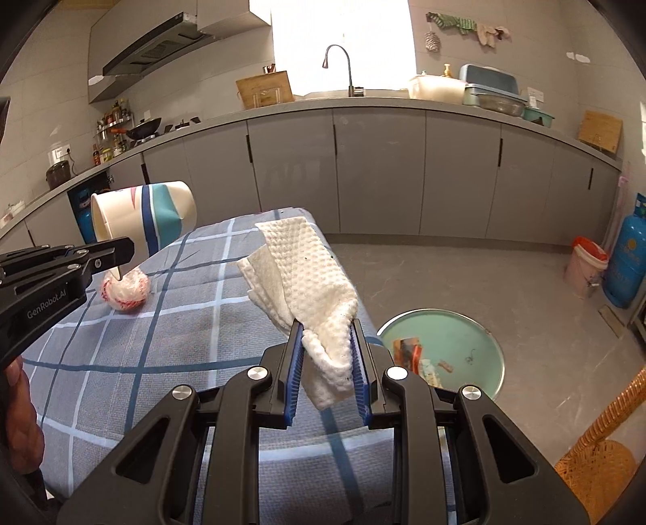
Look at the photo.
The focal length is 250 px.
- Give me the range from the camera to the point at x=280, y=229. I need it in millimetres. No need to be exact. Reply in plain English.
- The z-distance from the camera to the point at x=280, y=229 is 139 mm.
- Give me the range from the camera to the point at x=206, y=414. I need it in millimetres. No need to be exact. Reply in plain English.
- The z-distance from the camera to the point at x=206, y=414 is 61 mm.
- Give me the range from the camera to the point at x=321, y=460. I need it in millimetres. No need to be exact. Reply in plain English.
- The z-distance from the camera to the point at x=321, y=460 is 147 mm.
